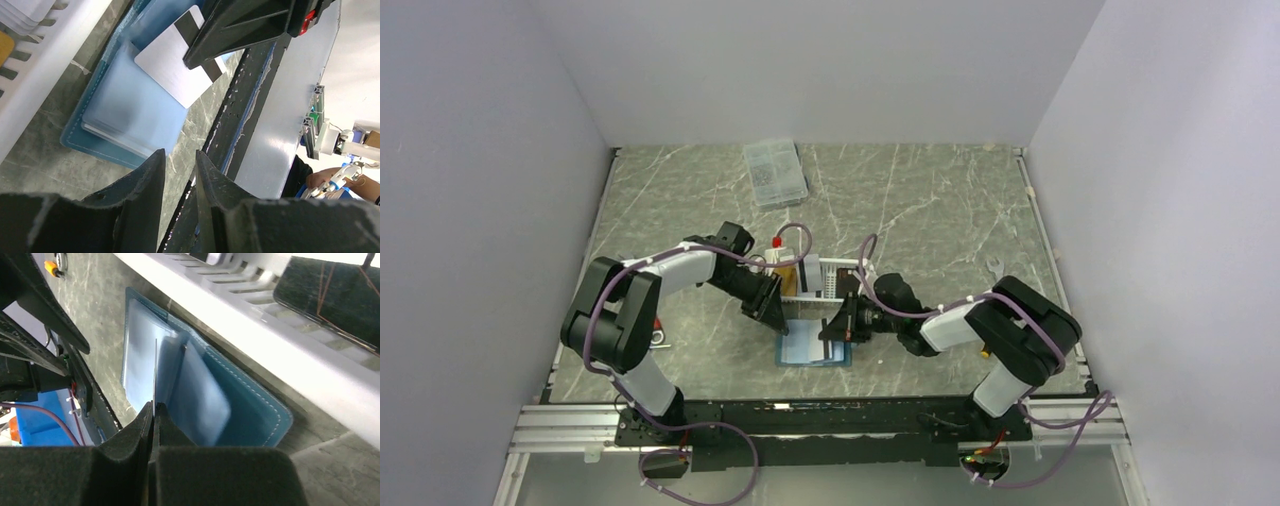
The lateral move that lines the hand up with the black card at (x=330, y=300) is 54 mm right.
